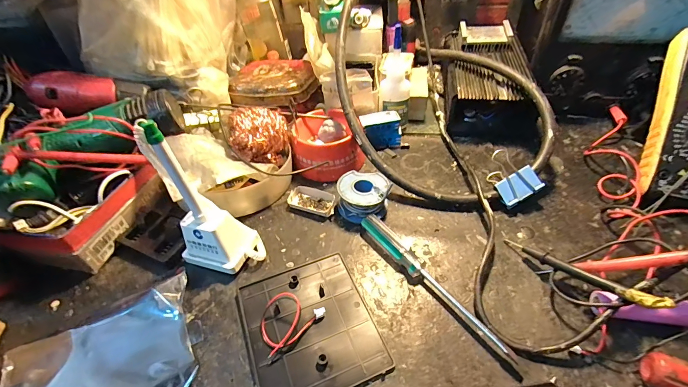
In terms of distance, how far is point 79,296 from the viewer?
0.950 ft

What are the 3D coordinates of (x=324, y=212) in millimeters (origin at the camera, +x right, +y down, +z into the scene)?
(-20, 20, 339)

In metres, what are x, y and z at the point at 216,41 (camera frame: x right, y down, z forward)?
(-0.159, -0.190, 0.413)

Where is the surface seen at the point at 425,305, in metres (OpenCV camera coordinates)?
(0.066, 0.091, 0.268)

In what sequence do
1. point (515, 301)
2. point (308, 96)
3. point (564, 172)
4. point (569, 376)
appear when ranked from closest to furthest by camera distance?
point (569, 376)
point (515, 301)
point (564, 172)
point (308, 96)

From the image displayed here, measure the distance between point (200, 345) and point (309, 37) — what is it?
353mm

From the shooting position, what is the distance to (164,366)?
9.24 inches

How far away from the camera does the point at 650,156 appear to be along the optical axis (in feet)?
1.07

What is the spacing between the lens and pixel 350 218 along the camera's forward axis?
336 mm

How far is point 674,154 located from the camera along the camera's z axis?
0.32 metres

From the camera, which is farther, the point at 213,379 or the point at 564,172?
the point at 564,172

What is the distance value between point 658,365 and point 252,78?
477mm

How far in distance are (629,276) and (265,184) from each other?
0.34 metres

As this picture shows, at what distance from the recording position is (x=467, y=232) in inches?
12.61

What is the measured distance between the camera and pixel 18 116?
33.1 centimetres

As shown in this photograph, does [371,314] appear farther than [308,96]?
No

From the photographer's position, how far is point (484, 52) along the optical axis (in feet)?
1.53

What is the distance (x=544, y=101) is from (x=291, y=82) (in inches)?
11.72

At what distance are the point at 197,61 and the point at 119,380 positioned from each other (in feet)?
1.08

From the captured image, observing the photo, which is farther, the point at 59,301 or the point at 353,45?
the point at 353,45

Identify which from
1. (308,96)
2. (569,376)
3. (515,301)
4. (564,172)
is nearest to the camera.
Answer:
(569,376)

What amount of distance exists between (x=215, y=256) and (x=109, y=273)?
10.7cm

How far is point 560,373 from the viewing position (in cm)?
22.9
